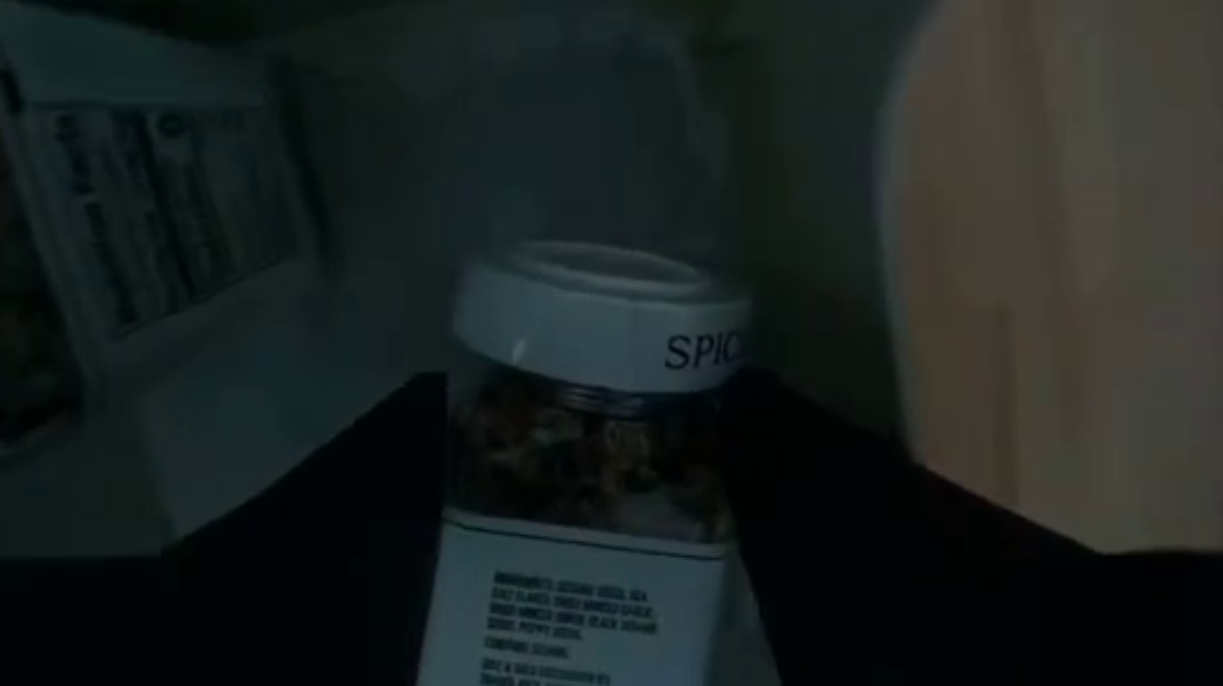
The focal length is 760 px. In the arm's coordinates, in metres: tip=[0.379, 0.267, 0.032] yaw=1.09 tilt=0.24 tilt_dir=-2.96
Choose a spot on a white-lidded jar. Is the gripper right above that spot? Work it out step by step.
White-lidded jar: pixel (591, 439)
Where the gripper would land: (591, 404)
Offset right in the picture ≈ 0.001 m
Offset up in the picture ≈ 0.003 m
Picture right, in the arm's axes = (cos(yaw), sin(yaw)) = (cos(1.09), sin(1.09)) = (0.462, 0.887)
Picture up, in the arm's axes = (-sin(yaw), cos(yaw)) = (-0.887, 0.462)
Move = offset right × picture right + offset up × picture up = 0.001 × (0.462, 0.887) + 0.003 × (-0.887, 0.462) = (-0.002, 0.002) m
New position = tip + move = (0.379, 0.267) + (-0.002, 0.002) = (0.377, 0.269) m
Length of the move = √((-0.002)² + 0.002²) = 0.003 m
Lined up (within 0.02 m)? 0.003 < 0.02, so yes
